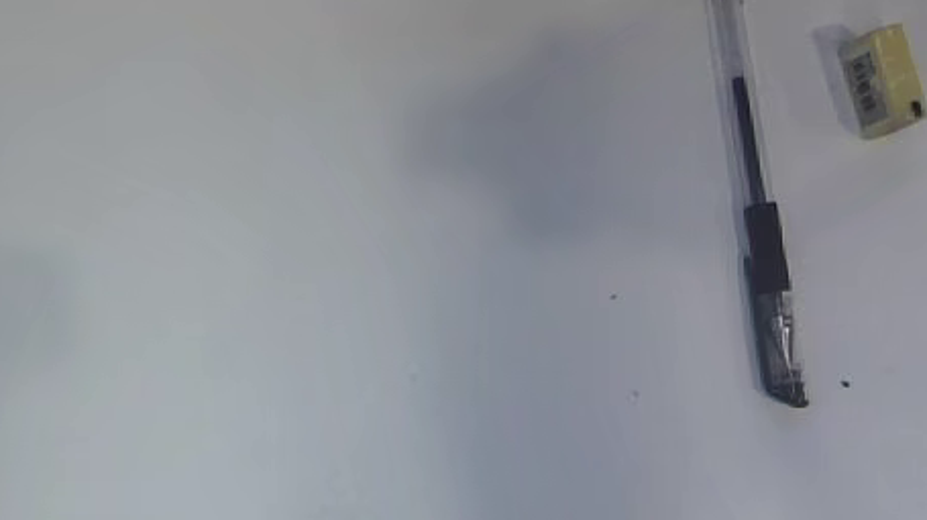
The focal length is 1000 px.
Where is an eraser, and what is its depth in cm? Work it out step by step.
Pixel: (879, 76)
Opposite edges: (866, 33), (896, 129)
Size in pixels = √((896 - 866)² + (129 - 33)²) = 101 px
Actual size ≈ 3.3 cm
Distance = focal length · actual size / size in pixels = 1000 · 3.3 / 101 = 32.7 cm
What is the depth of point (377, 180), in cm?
32.5
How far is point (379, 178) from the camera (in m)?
0.325
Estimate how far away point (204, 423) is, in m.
0.314
